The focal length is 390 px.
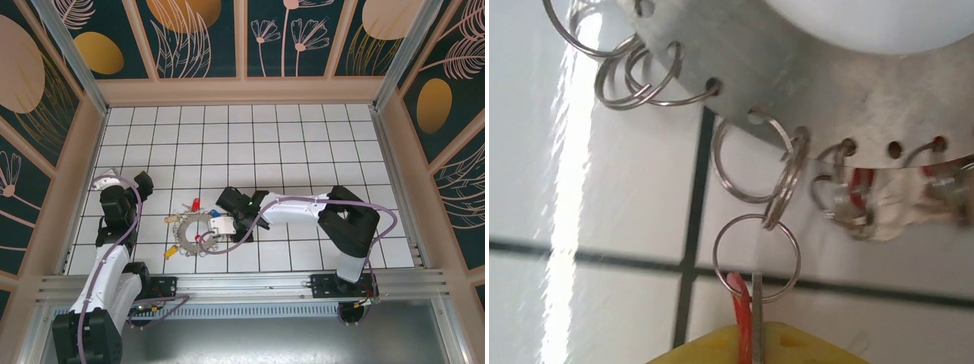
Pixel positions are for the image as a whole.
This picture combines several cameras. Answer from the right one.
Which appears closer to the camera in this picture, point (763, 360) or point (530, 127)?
point (763, 360)

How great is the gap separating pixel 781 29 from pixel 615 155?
5.2 centimetres

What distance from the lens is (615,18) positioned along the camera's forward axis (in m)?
0.098

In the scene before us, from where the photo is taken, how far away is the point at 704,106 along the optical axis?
0.099 meters

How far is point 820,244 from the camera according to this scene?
0.102 meters

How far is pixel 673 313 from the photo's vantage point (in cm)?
10.3

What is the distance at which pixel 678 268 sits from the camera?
0.102m

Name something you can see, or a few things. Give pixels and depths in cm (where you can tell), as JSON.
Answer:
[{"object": "keyring", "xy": [800, 165]}, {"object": "red-tagged key", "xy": [756, 322], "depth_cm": 8.0}]

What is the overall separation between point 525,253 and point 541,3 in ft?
0.203

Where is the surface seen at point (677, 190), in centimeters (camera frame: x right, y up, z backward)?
(-1.4, -0.2, -10.1)

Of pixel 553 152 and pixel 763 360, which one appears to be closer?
pixel 763 360

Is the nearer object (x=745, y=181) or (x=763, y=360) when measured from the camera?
(x=763, y=360)

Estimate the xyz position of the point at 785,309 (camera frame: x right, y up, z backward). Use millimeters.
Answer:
(15, -34, -104)

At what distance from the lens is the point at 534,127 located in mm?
99

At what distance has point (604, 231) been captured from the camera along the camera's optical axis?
0.101 metres

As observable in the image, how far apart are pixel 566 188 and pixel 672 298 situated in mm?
39

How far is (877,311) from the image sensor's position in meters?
0.104
